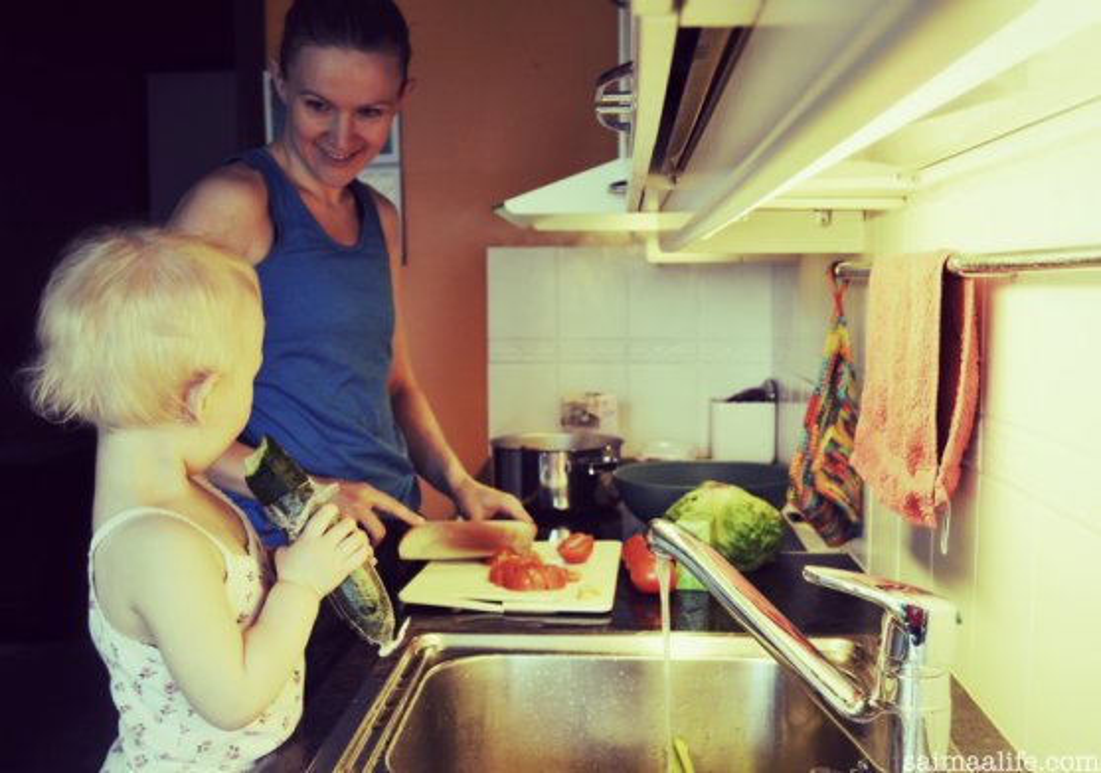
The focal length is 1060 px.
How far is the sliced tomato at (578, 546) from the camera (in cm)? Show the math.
Opposite edges: (556, 548), (593, 548)
True span ≈ 5.8 cm
Span in pixels = 593 − 556 = 37 px
Distance = focal length × true span / span in pixels = 1060 × 5.8 / 37 = 166.2 cm
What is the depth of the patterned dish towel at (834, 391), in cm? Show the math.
Opposite edges: (832, 264), (832, 545)
True span ≈ 39.5 cm
Span in pixels = 545 − 264 = 281 px
Distance = focal length × true span / span in pixels = 1060 × 39.5 / 281 = 149.0 cm
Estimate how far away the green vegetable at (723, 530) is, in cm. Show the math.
Opposite edges: (665, 517), (784, 518)
True span ≈ 17.4 cm
Span in pixels = √((784 − 665)² + (518 − 517)²) = 119 px
Distance = focal length × true span / span in pixels = 1060 × 17.4 / 119 = 155.0 cm
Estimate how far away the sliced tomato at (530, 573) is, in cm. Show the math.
Opposite edges: (488, 570), (574, 575)
True span ≈ 12.1 cm
Span in pixels = √((574 − 488)² + (575 − 570)²) = 86 px
Distance = focal length × true span / span in pixels = 1060 × 12.1 / 86 = 149.1 cm
